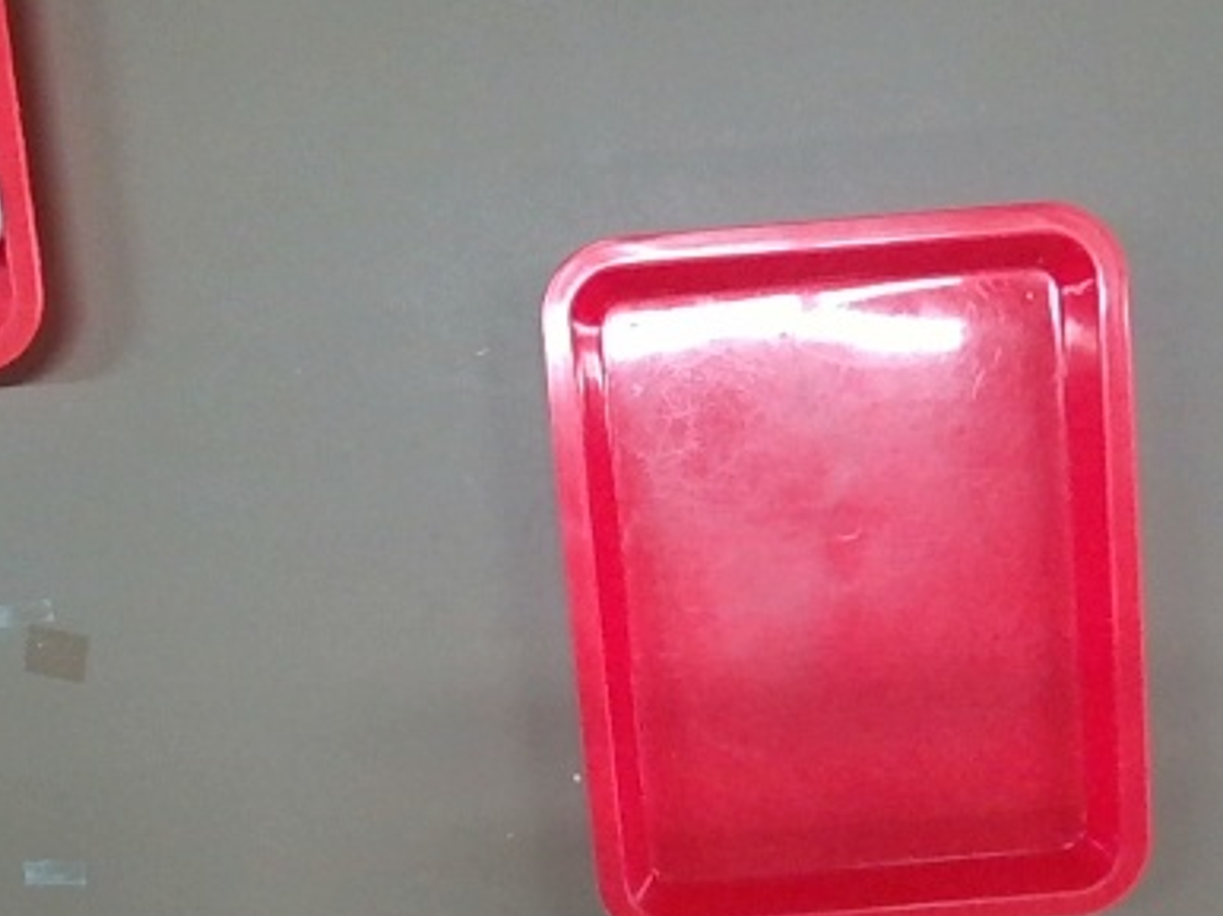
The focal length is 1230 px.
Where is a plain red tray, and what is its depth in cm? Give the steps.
Position in the image: (847, 432)
Endpoints: (570, 600), (1135, 552)
Size in the image = sqrt((1135 - 570)^2 + (600 - 552)^2) = 567 px
Actual size ≈ 26.2 cm
Distance = focal length * actual size / size in the image = 1230 * 26.2 / 567 = 56.8 cm
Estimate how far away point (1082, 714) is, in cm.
60.1
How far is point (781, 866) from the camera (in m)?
0.61
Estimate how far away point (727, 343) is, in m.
0.58
